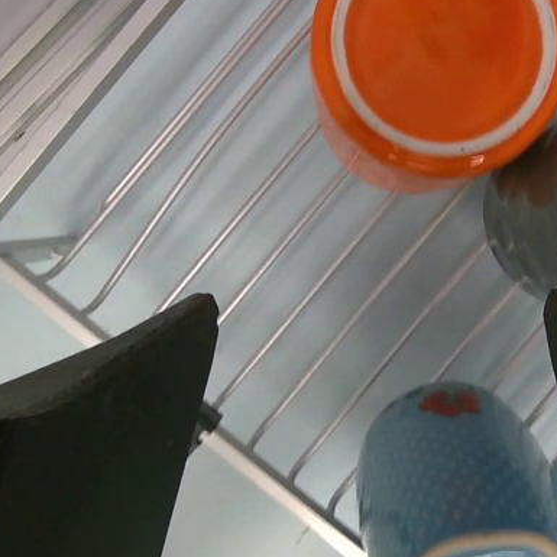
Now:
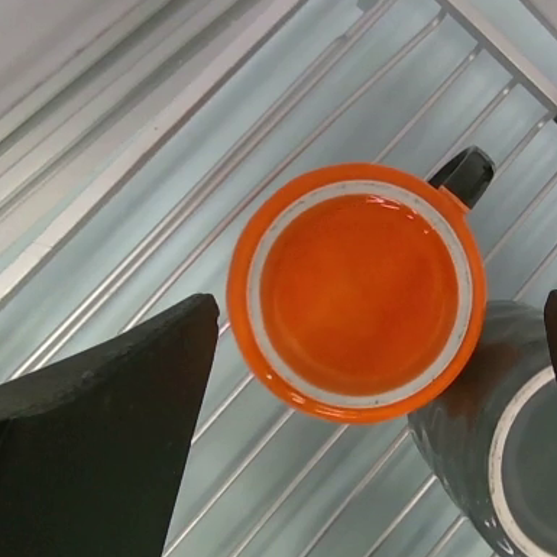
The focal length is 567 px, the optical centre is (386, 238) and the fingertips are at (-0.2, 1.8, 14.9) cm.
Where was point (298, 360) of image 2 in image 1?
[384, 109]
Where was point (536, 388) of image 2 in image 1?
out of view
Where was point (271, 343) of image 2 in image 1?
[357, 91]
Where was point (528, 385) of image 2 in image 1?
out of view
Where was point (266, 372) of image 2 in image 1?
[354, 121]
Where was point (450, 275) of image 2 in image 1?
[533, 21]
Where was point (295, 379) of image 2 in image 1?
[382, 126]
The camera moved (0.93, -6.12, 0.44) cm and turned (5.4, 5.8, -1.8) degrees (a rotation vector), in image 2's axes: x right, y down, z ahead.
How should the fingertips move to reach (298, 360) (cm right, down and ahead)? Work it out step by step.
Same point in image 1: (384, 109)
Lens distortion: small
Without the rotation = (384, 109) rotated by (-5.4, -5.8, 1.8) degrees = (330, 163)
Parallax in y = 163 − 360 = -197 px
Pixels from centre = 163 − 238 = -75 px
Depth = (focal length × move down − pixels from centre × move ahead) / parallax = (567 × (-6.12) − (-75) × 0.44) / (-197) = (-3470.04 − (-33)) / (-197) = -3437.04 / (-197) = 17.4 cm
Right of the camera = (x − centre x) × depth / focal length = (298 − 386) × 17.4 / 567 = -2.7 cm
Down from the camera = (y − centre y) × depth / focal length = (360 − 238) × 17.4 / 567 = 3.7 cm
Offset = (right, down, depth) − fingertips = (-2.7, 3.7, 17.4) − (-0.2, 1.8, 14.9) = (-2.5, 1.9, 2.5) cm
Between the fingers? no
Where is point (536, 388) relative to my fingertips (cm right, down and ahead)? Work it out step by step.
Same point in image 1: out of view, so can't triangulate
Estimated depth ≈ 18.0 cm
Right of the camera = (x − centre x) × depth / focal length = (536 − 386) × 18.0 / 567 = 4.8 cm
Down from the camera = (y − centre y) × depth / focal length = (388 − 238) × 18.0 / 567 = 4.8 cm
Offset = (right, down, depth) − fingertips = (4.8, 4.8, 18.0) − (-0.2, 1.8, 14.9) = (5.0, 3.0, 3.1) cm
Between the fingers? no
